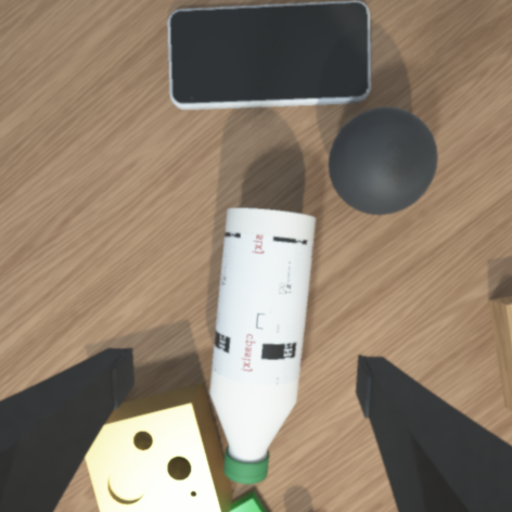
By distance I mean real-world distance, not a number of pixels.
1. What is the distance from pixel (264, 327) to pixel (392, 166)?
~118 mm.
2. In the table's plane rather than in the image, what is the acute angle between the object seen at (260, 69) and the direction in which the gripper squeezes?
~3 degrees.
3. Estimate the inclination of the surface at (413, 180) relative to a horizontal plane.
~38 degrees.
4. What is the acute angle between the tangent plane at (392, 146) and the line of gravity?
~83 degrees.
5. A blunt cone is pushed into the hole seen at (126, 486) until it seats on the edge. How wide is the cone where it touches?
~26 mm.
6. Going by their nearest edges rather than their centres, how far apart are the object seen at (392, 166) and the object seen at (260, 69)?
~24 mm.
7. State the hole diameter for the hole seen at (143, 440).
~14 mm.
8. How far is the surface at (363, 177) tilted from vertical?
~51 degrees.
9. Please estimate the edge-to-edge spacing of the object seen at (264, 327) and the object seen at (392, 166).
~21 mm.
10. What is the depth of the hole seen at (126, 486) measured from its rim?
~3 mm.
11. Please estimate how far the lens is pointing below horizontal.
~86 degrees.
